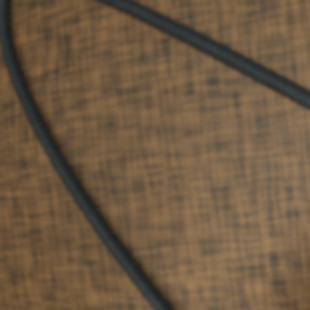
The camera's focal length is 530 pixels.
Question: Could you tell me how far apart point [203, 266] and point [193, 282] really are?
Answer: approximately 0.7 cm

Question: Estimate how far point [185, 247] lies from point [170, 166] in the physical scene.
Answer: approximately 3.0 cm

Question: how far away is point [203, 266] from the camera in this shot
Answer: approximately 19.5 cm

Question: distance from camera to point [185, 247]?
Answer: approximately 19.8 cm

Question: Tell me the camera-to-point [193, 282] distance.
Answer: approximately 19.7 cm

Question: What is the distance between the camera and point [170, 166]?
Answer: approximately 19.9 cm

